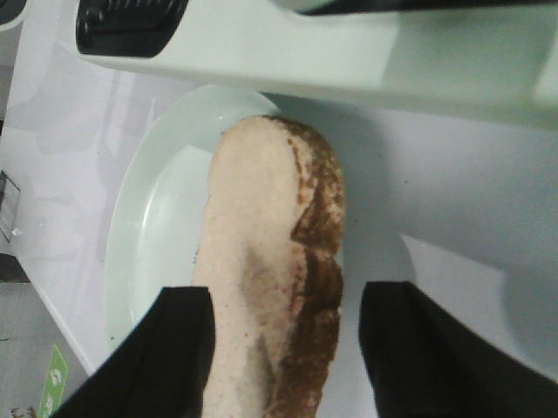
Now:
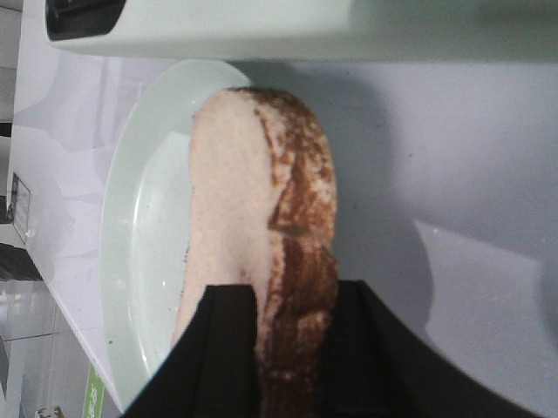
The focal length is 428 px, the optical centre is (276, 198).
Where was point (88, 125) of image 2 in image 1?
[93, 131]
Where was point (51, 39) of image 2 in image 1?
[81, 52]
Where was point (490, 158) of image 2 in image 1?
[469, 189]
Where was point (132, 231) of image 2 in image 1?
[137, 233]
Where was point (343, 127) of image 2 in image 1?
[349, 154]
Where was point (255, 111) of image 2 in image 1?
[289, 141]
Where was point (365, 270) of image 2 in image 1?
[361, 275]
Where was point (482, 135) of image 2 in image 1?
[464, 170]
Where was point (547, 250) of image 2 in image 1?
[510, 262]
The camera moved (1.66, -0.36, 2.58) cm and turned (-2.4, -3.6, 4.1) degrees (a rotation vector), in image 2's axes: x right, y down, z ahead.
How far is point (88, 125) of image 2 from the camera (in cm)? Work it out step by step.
Match in image 1: (93, 131)
Lens distortion: small
Without the rotation = (93, 131) rotated by (2.4, 3.6, -4.1) degrees = (118, 127)
Disparity in x = 118 - 88 = 30 px
Pixels from centre = 118 - 276 = -158 px
Depth = (focal length * move right - pixels from centre * move ahead) / disparity = (428 * 1.66 - (-158) * 2.58) / 30 = (710.48 - (-407.64)) / 30 = 1118.12 / 30 = 37.3 cm
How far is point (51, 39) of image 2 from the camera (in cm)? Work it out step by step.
Match in image 1: (81, 52)
Lens distortion: small
Without the rotation = (81, 52) rotated by (2.4, 3.6, -4.1) degrees = (100, 49)
Disparity in x = 100 - 51 = 49 px
Pixels from centre = 100 - 276 = -176 px
Depth = (focal length * move right - pixels from centre * move ahead) / disparity = (428 * 1.66 - (-176) * 2.58) / 49 = (710.48 - (-454.08)) / 49 = 1164.56 / 49 = 23.8 cm
